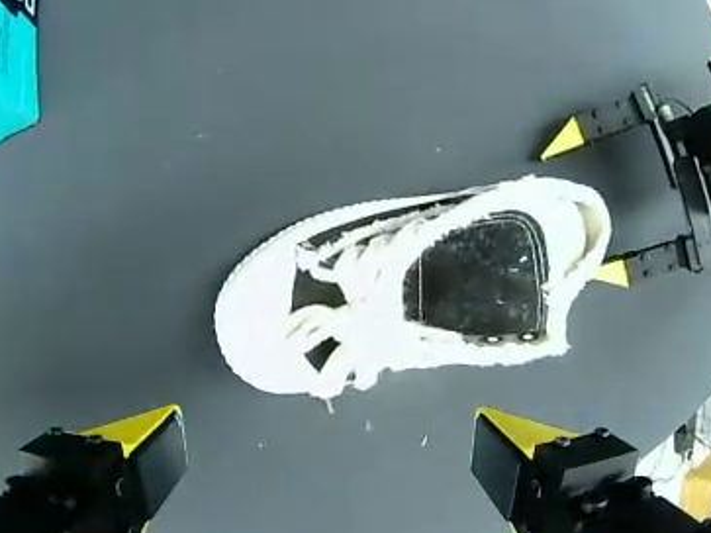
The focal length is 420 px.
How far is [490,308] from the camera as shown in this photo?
0.584 ft

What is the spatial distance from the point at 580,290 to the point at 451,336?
0.600 feet

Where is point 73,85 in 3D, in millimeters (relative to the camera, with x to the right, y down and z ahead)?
(-201, -132, 227)

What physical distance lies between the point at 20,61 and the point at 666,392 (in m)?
0.642

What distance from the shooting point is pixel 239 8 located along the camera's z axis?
247 millimetres

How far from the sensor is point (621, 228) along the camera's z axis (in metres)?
0.308

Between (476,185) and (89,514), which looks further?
(476,185)

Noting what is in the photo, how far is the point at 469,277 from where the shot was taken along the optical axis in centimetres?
17.9

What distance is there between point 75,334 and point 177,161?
5.42 inches

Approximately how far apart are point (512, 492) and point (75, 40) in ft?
1.179

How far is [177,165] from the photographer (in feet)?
0.801

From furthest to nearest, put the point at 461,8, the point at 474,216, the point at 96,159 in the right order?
the point at 461,8, the point at 96,159, the point at 474,216

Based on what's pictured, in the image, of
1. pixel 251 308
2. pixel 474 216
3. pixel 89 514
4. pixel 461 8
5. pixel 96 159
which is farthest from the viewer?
pixel 461 8

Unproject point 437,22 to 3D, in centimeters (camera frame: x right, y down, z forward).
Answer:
(6.5, -18.6, 27.3)

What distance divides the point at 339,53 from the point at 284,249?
0.148m

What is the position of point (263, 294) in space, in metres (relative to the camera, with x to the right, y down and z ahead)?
(-0.048, 0.015, 0.212)

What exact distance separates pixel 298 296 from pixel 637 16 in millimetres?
468

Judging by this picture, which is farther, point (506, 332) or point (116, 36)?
point (116, 36)

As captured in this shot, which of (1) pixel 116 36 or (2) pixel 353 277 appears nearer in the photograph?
(2) pixel 353 277

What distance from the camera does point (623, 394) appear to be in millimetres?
317

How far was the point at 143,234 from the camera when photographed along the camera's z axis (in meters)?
0.241

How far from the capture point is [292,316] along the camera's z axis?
204 mm

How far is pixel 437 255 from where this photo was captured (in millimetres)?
181
